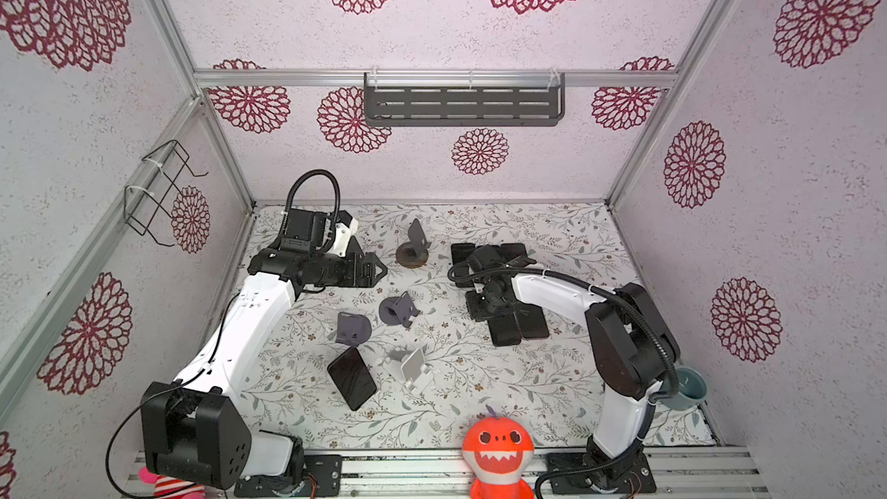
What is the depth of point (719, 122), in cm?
85.2
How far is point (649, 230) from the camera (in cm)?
111.7
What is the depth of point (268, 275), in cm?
54.9
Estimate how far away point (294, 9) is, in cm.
84.0
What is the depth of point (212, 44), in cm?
89.6
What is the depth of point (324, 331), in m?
0.956
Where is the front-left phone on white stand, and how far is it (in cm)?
(351, 377), 104.1 cm
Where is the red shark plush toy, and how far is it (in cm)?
(498, 450), 70.7 cm
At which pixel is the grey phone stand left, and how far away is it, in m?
(354, 330), 0.906 m
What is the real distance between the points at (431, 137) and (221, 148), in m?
0.593
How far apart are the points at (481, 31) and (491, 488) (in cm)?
94.1
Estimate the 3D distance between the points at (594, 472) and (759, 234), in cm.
56.4
